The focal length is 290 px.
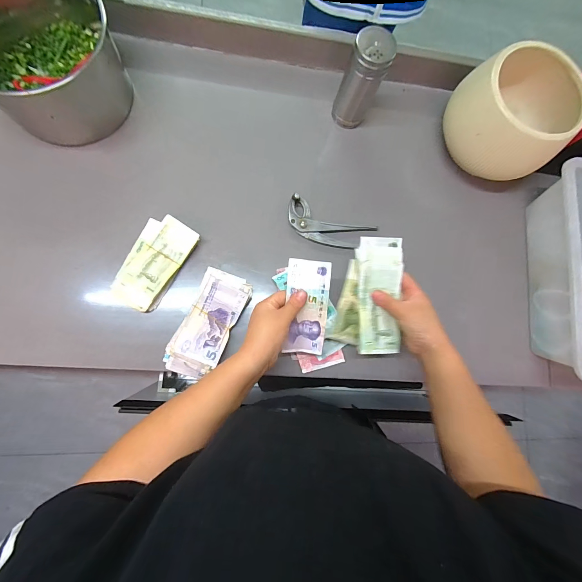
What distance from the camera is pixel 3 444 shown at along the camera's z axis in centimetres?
107.2

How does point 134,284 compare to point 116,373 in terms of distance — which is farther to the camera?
point 116,373

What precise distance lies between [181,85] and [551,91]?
0.631 m

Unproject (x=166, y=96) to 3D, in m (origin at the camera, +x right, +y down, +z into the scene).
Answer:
(-0.231, -0.361, 0.545)

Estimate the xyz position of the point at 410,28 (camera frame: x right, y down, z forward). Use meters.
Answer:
(0.633, -1.393, 1.558)

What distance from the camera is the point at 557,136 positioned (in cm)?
43.3

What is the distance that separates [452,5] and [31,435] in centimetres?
263.1

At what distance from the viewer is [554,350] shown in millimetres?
461

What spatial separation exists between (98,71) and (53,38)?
0.529 feet

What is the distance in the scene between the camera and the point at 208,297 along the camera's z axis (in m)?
0.440

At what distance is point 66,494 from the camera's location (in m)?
0.256

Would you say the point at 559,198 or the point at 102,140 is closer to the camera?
the point at 559,198

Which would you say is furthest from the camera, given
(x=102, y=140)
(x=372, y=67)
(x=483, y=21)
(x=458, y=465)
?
(x=483, y=21)

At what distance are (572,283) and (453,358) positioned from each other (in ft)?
0.778

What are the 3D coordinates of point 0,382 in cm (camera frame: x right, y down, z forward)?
(-108.9, 34.4, 110.2)

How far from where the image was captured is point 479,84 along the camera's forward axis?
1.441 feet

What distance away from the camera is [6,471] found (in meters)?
1.053

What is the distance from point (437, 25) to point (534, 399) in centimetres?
186.6

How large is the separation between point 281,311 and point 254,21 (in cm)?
46.9

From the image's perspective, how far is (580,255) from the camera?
0.432 metres

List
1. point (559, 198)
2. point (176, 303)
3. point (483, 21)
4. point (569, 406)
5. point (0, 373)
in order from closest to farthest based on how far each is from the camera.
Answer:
point (559, 198), point (176, 303), point (0, 373), point (569, 406), point (483, 21)

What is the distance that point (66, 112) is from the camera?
16.18 inches

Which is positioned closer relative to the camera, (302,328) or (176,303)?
(302,328)
